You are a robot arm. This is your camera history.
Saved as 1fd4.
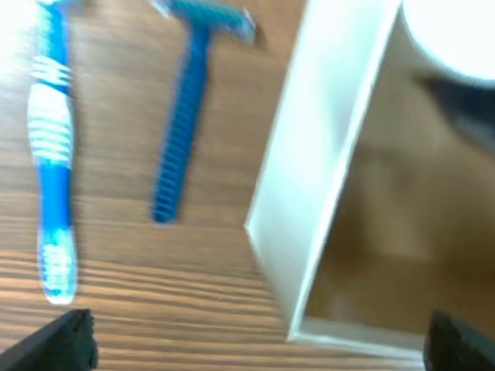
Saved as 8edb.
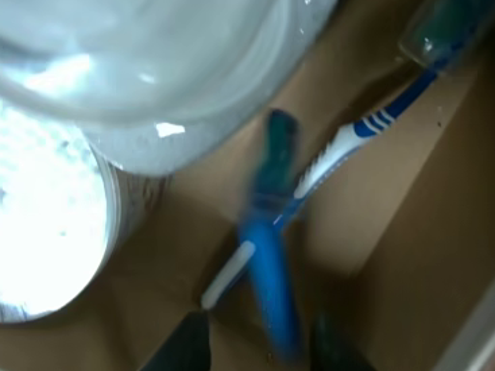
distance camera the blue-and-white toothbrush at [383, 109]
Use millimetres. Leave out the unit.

186

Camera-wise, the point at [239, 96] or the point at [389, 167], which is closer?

point at [239, 96]

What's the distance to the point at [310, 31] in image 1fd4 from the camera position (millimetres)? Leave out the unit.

209

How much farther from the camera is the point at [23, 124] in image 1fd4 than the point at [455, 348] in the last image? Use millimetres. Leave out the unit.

100

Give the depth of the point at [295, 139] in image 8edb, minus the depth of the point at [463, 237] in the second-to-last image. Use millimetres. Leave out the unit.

-67

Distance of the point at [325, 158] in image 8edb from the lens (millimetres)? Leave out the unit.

193

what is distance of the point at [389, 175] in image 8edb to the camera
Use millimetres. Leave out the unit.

205

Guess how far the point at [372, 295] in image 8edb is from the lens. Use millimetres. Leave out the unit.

190

